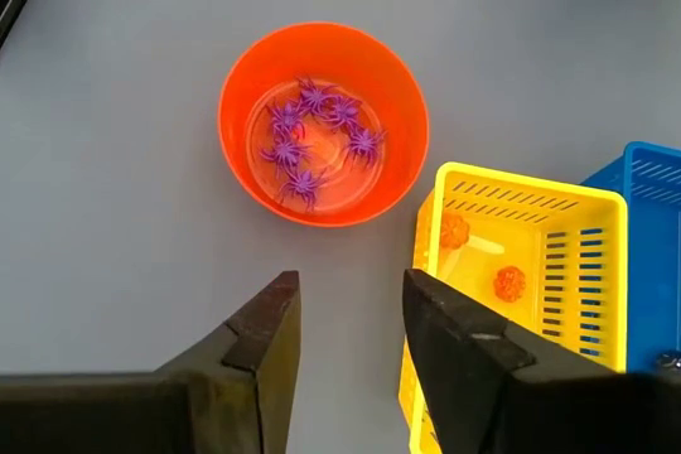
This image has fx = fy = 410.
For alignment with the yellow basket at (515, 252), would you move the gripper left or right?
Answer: Right
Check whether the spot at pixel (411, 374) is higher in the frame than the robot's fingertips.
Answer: No
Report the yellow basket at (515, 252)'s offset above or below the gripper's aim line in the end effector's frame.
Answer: Down: 5.6 centimeters
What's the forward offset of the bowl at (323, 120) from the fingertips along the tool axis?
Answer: Approx. 17.7 centimeters
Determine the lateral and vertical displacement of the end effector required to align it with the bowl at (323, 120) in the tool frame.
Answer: Left: 0.2 centimeters, then up: 2.8 centimeters
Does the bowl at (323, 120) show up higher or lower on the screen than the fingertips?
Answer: Higher
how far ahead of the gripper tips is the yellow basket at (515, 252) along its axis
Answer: Approx. 15.4 centimeters
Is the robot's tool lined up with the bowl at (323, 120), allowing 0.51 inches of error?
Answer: No
